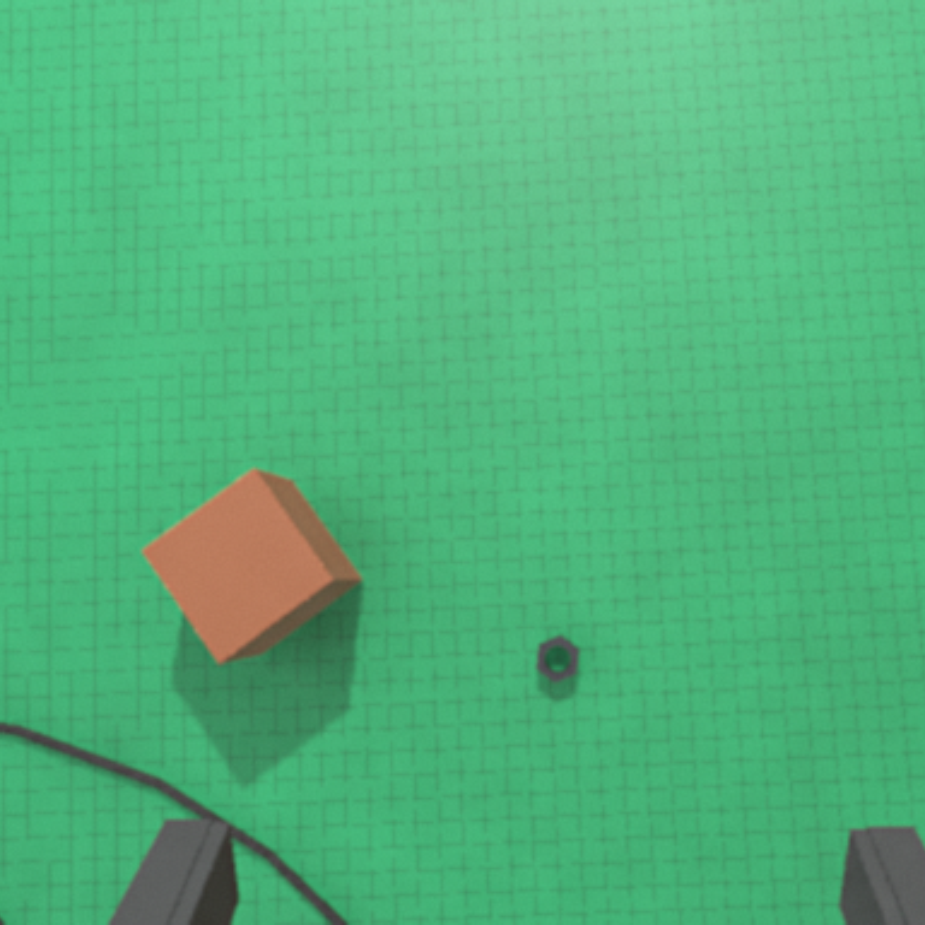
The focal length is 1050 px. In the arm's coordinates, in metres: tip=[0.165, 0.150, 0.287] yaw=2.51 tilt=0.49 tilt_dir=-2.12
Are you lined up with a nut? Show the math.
Nut: at (562, 673)
Going straight down, the gripper lands at: (572, 665)
Error right in the picture ≈ -0.004 m
Error up in the picture ≈ -0.003 m
Picture right, in the arm's axes = (cos(yaw), sin(yaw)) = (cos(2.51), sin(2.51)) = (-0.807, 0.590)
Picture up, in the arm's axes = (-sin(yaw), cos(yaw)) = (-0.590, -0.807)
Move = error right × picture right + error up × picture up = -0.004 × (-0.807, 0.590) + (-0.003) × (-0.590, -0.807) = (0.005, 0.000) m
Goal = tip + move = (0.165, 0.150) + (0.005, 0.000) = (0.170, 0.150) m
Length of the move = √(0.005² + 0.000²) = 0.005 m
Lined up (within 0.02 m)? 0.005 < 0.02, so yes
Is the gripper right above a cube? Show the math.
Cube: at (251, 564)
Going straight down, the gripper lands at: (572, 665)
Error right in the picture ≈ -0.115 m
Error up in the picture ≈ 0.037 m
Picture right, in the arm's axes = (cos(yaw), sin(yaw)) = (cos(2.51), sin(2.51)) = (-0.807, 0.590)
Picture up, in the arm's axes = (-sin(yaw), cos(yaw)) = (-0.590, -0.807)
Move = error right × picture right + error up × picture up = -0.115 × (-0.807, 0.590) + 0.037 × (-0.590, -0.807) = (0.071, -0.098) m
Goal = tip + move = (0.165, 0.150) + (0.071, -0.098) = (0.236, 0.052) m
Length of the move = √(0.071² + (-0.098)²) = 0.121 m
Lined up (within 0.02 m)? 0.121 ≥ 0.02, so no
